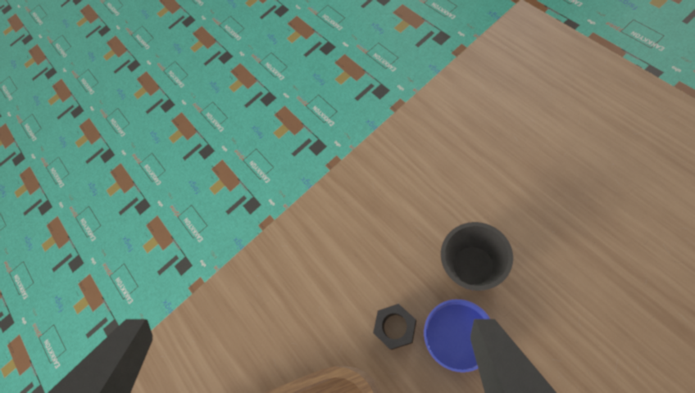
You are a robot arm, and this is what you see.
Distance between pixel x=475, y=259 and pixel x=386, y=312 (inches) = 4
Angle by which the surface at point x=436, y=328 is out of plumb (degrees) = 90
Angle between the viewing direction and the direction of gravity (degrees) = 24
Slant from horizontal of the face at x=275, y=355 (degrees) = 0
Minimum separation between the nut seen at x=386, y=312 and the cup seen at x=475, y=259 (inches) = 2
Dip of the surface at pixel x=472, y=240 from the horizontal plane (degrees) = 78
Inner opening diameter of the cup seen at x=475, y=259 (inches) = 2
